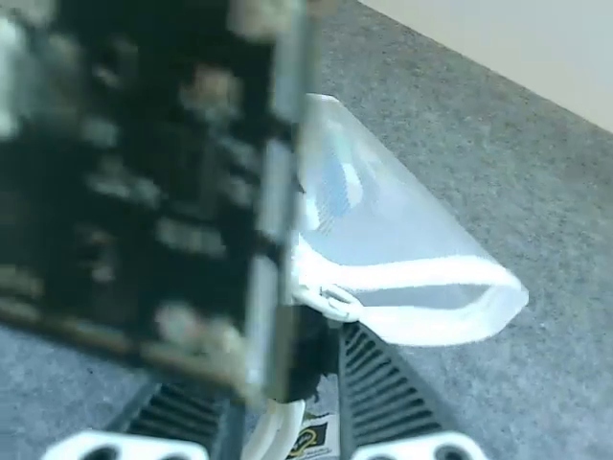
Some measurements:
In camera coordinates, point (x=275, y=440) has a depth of 118mm.
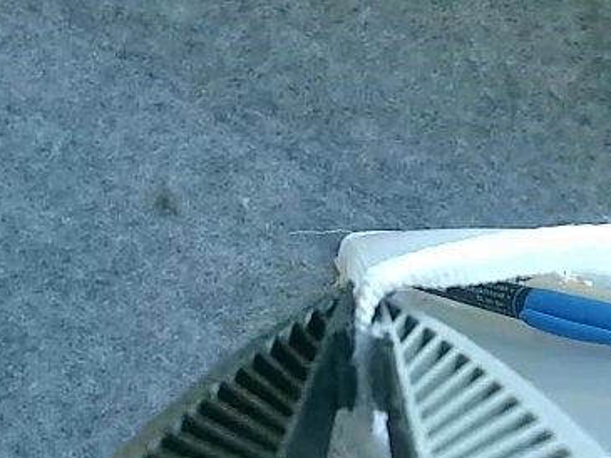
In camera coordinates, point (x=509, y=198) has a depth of 319mm.
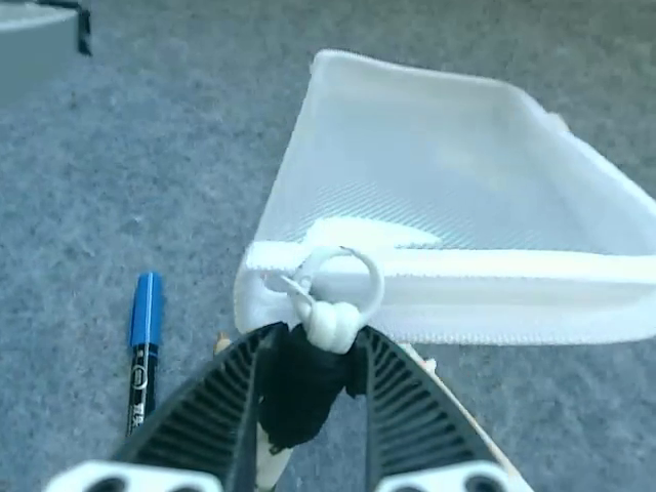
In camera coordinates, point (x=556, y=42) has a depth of 329mm.
